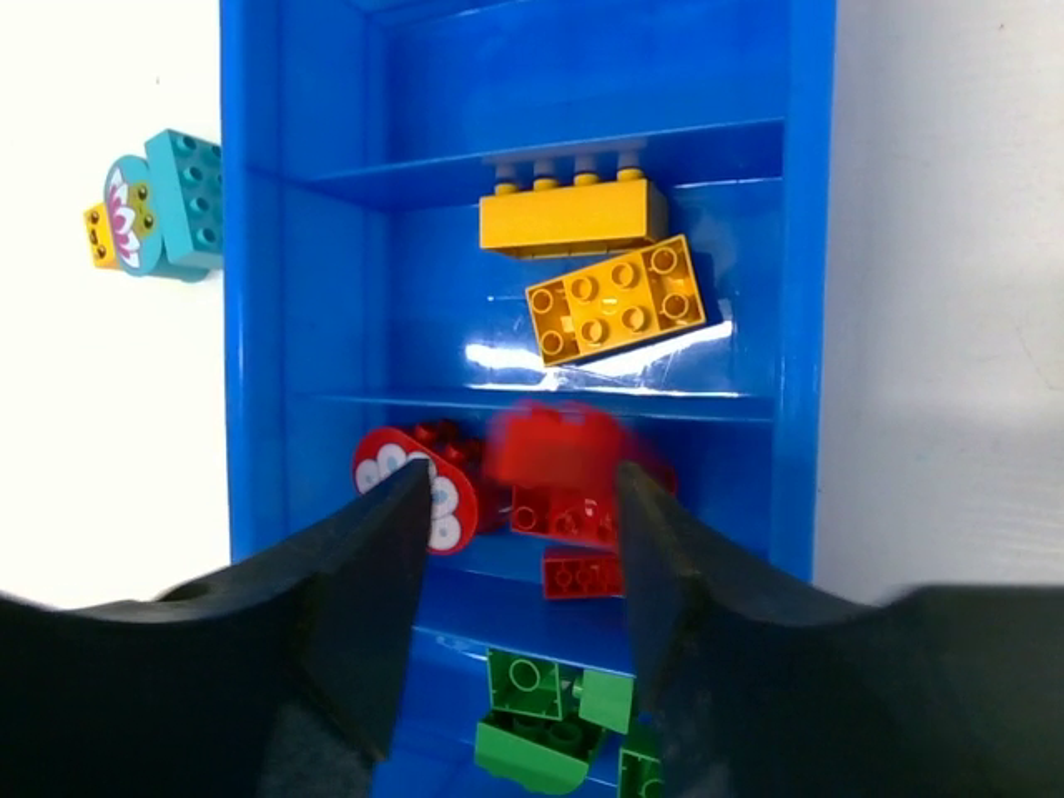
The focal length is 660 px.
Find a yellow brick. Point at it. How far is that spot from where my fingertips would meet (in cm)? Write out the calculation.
Where the fingertips would meet: at (520, 478), depth ≈ 14.9 cm
Yellow brick: at (637, 298), depth ≈ 23.2 cm
Forward = object depth - fingertip depth = 23.2 - 14.9 = 8.3 cm
Right of the fingertips ≈ 3.8 cm
Down from the fingertips ≈ -5.3 cm
Distance = √(forward² + right² + down²) = √(8.3² + 3.8² + (-5.3)²) = 10.6 cm
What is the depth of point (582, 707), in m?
0.235
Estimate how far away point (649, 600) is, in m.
0.097
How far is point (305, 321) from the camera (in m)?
0.253
